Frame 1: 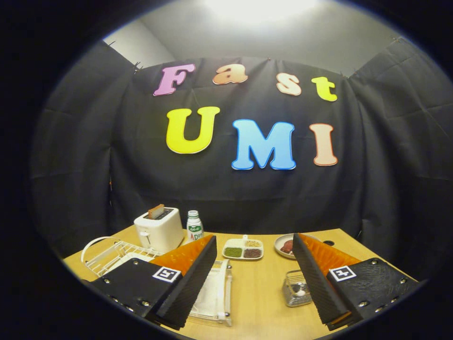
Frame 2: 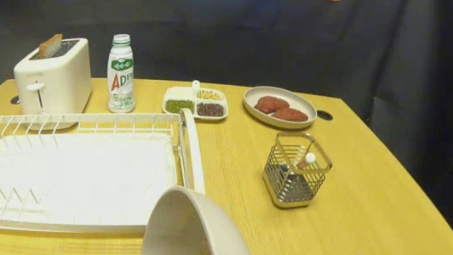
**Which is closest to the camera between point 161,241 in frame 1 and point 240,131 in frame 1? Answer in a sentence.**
Point 161,241 in frame 1 sits closer.

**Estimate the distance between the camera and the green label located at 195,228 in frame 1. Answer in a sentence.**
The camera is 476 millimeters from the green label located at 195,228 in frame 1.

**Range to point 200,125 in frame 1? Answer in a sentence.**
It's roughly 784 millimeters from the lens.

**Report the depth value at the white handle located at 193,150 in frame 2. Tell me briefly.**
Roughly 322 millimeters from the viewpoint.

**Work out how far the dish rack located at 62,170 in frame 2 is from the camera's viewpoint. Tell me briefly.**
Roughly 410 millimeters from the viewpoint.

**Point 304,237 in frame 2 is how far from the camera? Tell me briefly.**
359 millimeters, roughly.

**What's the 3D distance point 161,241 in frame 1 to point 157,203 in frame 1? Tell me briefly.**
About 396 millimeters, straight-line.

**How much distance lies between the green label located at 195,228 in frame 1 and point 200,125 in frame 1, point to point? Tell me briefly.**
Just about 575 millimeters.

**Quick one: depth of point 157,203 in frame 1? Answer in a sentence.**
Its depth is about 780 millimeters.

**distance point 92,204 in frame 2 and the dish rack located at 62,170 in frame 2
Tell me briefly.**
Roughly 101 millimeters in a straight line.

